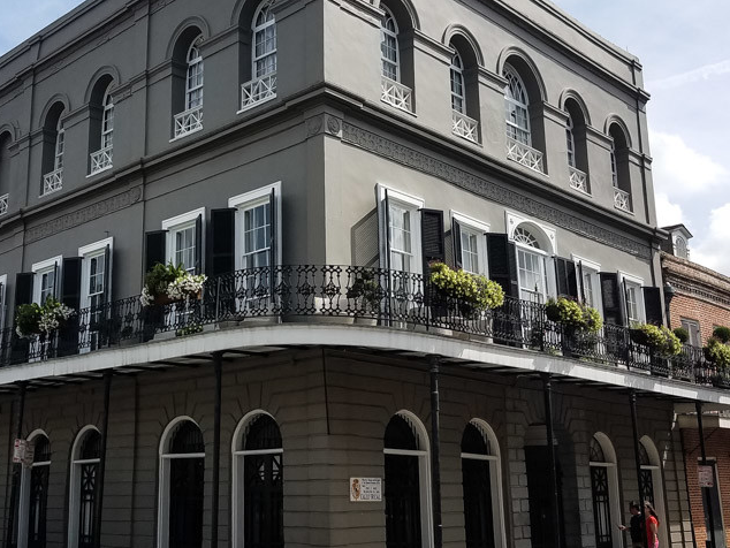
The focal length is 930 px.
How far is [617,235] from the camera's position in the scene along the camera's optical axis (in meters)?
22.1

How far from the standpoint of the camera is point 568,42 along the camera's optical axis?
71.0ft

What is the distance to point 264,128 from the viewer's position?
15.7m

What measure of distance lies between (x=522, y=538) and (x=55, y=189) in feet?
40.5

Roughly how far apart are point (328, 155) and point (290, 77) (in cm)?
181

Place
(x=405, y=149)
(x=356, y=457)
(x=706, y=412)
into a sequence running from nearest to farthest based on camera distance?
(x=356, y=457), (x=405, y=149), (x=706, y=412)

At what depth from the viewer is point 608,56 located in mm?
23344

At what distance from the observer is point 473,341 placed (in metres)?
15.1

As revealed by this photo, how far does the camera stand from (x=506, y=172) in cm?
1834

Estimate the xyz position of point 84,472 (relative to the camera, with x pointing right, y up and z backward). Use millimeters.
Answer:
(-5422, -3842, -17648)

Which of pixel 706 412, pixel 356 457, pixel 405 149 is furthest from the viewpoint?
pixel 706 412

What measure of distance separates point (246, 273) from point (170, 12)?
7.31m

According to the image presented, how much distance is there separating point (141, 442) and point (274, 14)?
794cm

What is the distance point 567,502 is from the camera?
18462 mm

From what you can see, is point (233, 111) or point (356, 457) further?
point (233, 111)

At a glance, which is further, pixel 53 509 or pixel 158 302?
pixel 53 509

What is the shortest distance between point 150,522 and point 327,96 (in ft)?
25.8

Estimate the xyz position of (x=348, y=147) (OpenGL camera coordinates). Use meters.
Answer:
(-0.28, 2.06, -15.07)

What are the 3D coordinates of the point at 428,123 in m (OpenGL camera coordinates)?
(1.15, 2.74, -16.93)

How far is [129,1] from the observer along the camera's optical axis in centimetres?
1913

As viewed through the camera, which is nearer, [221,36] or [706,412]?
[221,36]

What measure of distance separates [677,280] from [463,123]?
928 cm

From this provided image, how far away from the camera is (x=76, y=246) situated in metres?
19.2
